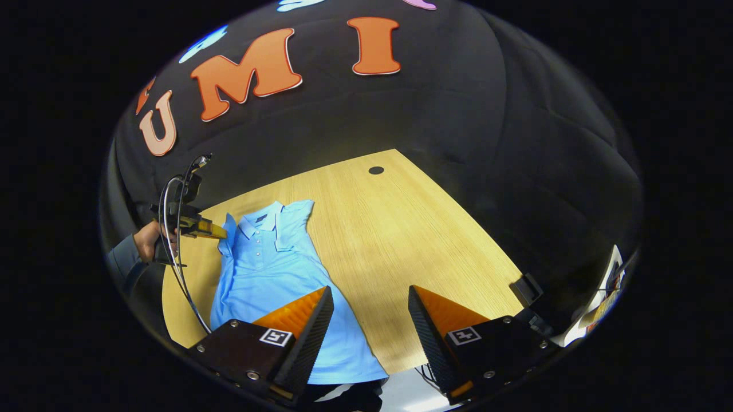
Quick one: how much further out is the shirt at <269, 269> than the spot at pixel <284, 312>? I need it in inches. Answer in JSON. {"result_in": 9.9}
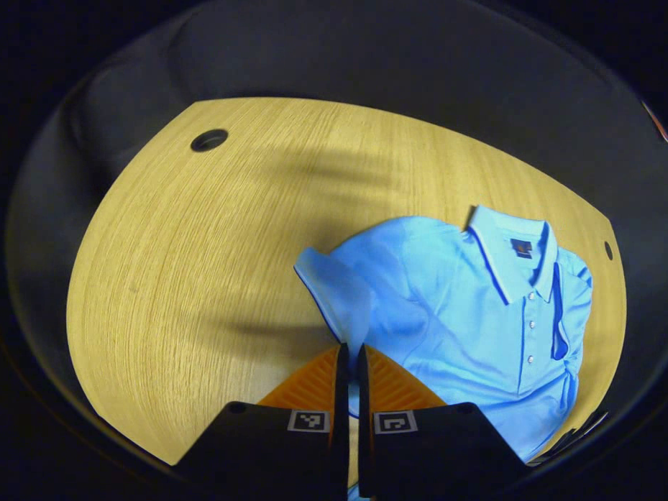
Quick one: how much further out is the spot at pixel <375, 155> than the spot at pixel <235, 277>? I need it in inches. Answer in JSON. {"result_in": 2.8}
